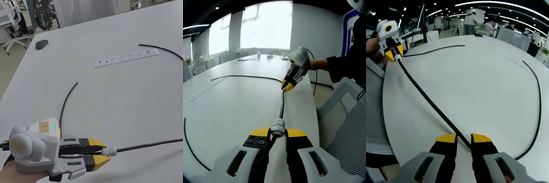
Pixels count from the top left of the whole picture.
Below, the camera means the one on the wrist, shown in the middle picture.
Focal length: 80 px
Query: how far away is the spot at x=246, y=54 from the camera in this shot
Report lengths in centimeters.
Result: 245.7 centimeters
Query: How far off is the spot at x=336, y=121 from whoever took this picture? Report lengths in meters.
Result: 0.179 meters
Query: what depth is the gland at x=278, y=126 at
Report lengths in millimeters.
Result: 107 millimeters
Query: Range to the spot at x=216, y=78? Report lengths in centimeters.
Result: 50.7 centimeters
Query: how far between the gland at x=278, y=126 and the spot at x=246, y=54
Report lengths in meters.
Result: 2.872 meters
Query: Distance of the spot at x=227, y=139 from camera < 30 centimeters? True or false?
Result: true
